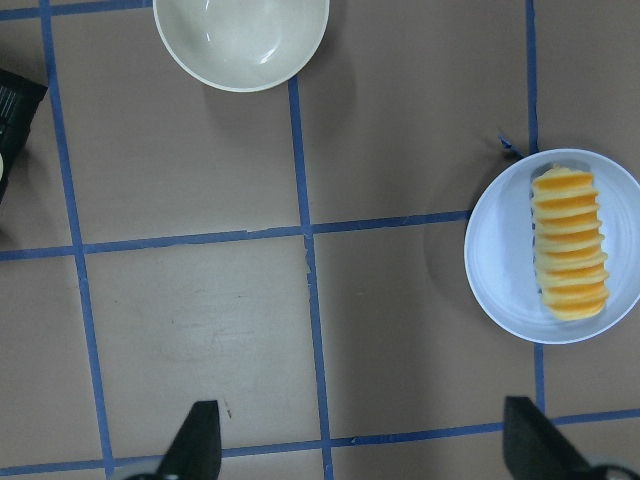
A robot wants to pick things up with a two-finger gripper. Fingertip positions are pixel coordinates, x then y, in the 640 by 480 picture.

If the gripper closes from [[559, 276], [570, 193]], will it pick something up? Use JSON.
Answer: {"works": false, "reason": "too_narrow"}

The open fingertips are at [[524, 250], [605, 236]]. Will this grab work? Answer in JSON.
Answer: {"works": true}

